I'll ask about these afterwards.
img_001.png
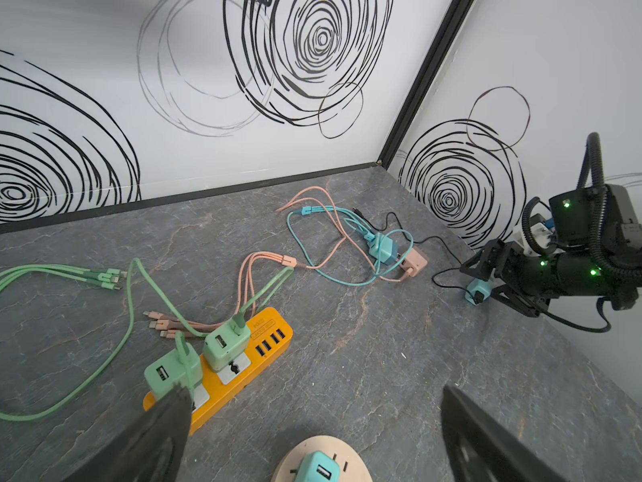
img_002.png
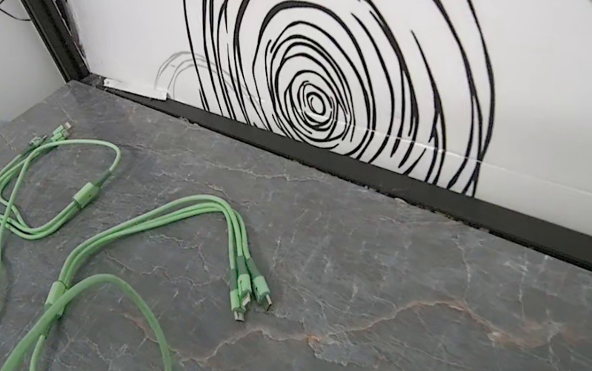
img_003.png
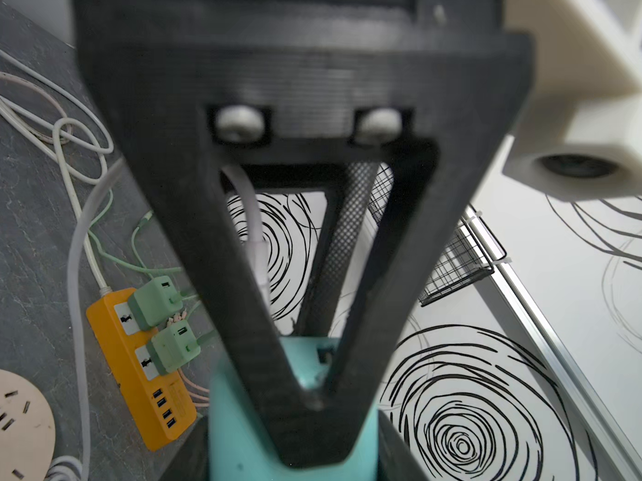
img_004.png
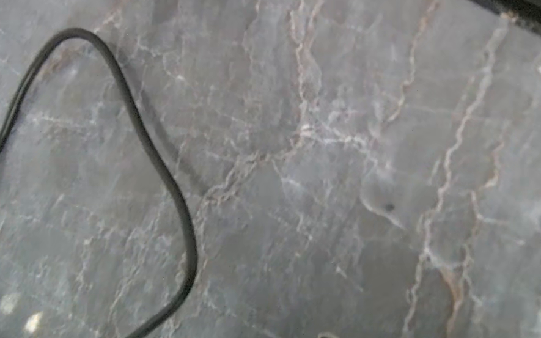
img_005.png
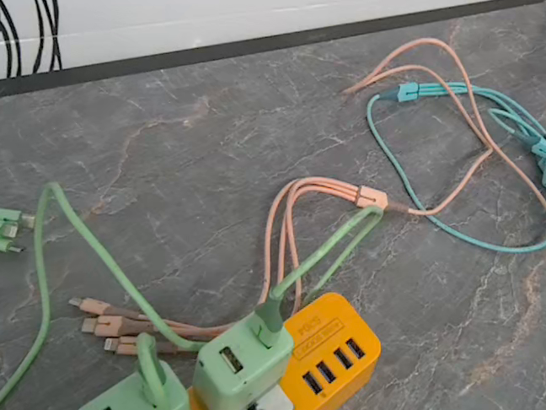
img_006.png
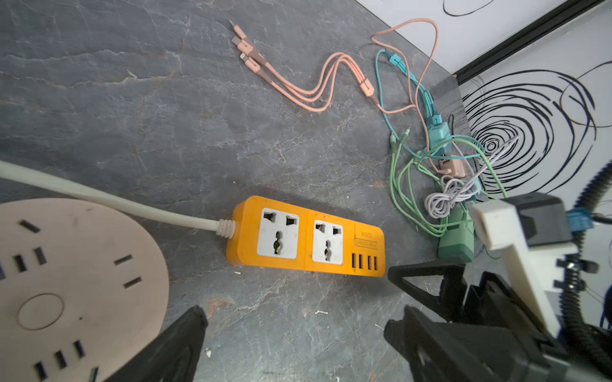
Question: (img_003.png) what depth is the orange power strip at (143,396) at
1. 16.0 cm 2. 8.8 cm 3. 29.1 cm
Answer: 3. 29.1 cm

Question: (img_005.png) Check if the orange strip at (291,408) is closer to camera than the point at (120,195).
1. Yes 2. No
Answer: 1. Yes

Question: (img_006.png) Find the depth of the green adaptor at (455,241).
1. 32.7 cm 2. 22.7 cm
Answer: 1. 32.7 cm

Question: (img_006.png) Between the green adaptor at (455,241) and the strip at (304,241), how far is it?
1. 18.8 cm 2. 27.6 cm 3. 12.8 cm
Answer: 2. 27.6 cm

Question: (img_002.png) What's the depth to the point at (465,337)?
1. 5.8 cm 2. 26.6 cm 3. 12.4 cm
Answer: 2. 26.6 cm

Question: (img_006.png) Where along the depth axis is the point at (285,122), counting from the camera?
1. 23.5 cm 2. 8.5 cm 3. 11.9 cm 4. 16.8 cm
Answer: 1. 23.5 cm

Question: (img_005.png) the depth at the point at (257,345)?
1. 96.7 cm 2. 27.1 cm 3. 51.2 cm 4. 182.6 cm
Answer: 2. 27.1 cm

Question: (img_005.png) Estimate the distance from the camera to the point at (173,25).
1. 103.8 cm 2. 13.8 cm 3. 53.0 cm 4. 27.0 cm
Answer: 3. 53.0 cm

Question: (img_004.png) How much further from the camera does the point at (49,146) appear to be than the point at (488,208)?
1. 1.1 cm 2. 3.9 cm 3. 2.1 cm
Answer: 2. 3.9 cm

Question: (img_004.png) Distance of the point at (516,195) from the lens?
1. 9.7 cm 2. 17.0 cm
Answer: 1. 9.7 cm

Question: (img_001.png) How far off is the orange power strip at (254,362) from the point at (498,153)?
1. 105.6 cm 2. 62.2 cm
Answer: 2. 62.2 cm

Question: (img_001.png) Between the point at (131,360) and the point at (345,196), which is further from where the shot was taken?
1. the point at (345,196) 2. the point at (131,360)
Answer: 1. the point at (345,196)

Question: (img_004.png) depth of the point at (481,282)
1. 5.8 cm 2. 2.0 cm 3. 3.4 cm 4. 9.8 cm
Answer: 4. 9.8 cm

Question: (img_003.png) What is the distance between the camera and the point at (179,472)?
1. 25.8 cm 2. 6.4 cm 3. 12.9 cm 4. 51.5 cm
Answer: 2. 6.4 cm

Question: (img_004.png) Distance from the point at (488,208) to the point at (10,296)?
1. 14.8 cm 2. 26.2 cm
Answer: 1. 14.8 cm

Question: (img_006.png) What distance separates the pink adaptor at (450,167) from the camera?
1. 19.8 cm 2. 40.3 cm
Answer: 2. 40.3 cm

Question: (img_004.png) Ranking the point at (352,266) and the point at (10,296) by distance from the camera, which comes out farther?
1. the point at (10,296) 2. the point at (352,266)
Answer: 1. the point at (10,296)

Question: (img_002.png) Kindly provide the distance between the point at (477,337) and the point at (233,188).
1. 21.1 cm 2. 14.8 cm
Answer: 1. 21.1 cm

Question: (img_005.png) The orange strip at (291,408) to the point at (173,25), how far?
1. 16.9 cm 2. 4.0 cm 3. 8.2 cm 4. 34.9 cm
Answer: 4. 34.9 cm

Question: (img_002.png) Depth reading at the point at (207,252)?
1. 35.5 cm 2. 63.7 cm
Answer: 1. 35.5 cm

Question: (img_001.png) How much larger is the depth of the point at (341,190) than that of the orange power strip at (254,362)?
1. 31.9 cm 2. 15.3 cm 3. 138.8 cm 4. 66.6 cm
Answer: 1. 31.9 cm

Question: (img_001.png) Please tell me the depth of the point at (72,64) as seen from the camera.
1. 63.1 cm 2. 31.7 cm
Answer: 2. 31.7 cm

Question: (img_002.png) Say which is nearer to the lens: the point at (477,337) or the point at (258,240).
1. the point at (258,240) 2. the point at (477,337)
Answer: 2. the point at (477,337)

